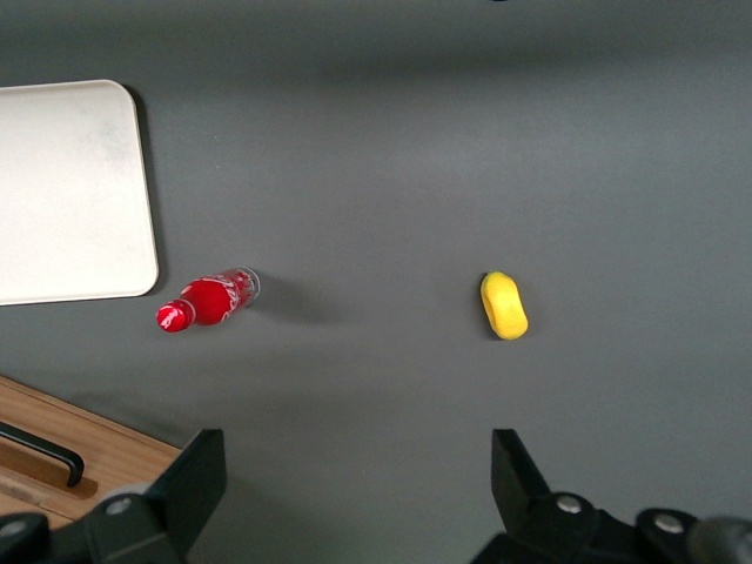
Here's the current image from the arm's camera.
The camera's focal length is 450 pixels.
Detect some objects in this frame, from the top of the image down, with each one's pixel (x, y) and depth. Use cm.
1. white rectangular tray: [75, 220], 57.1 cm
2. red soda bottle: [210, 300], 44.1 cm
3. wooden drawer box: [114, 455], 56.5 cm

